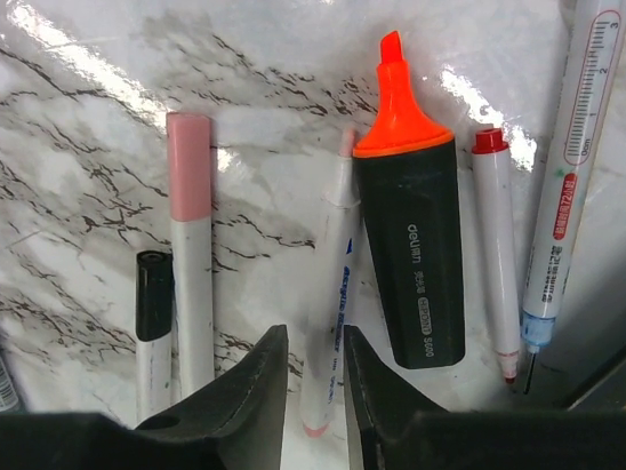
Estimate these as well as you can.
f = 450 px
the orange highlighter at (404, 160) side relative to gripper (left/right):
Right
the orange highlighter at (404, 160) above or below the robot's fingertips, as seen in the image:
Above
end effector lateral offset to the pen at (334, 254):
Right: 0.6 centimetres
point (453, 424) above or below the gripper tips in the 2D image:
Below
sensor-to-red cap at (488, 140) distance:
11.9 centimetres
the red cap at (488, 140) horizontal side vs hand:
Right
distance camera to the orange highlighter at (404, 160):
11.5 centimetres
